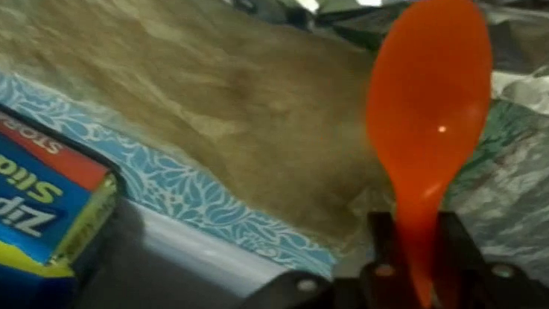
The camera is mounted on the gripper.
Find the distance between point 288,292 and the camera. Give it in millimeters. A rough figure will do. Spell it out.
One hundred fifteen millimetres.
how about point 439,225, is it farther than 90 millimetres from the camera
Return a boolean.
True
Estimate the distance that separates point 89,25 and point 7,138. Give it in millimeters. A rough figure will do. Spell it out.
Fifty-eight millimetres.
what is distance of point 149,161 to the camera
Give it in millimeters. A rough figure will do. Spell it out.
Two hundred fifty-three millimetres.
Is point 284,298 nearer the camera than point 7,138 is? Return a boolean.
True
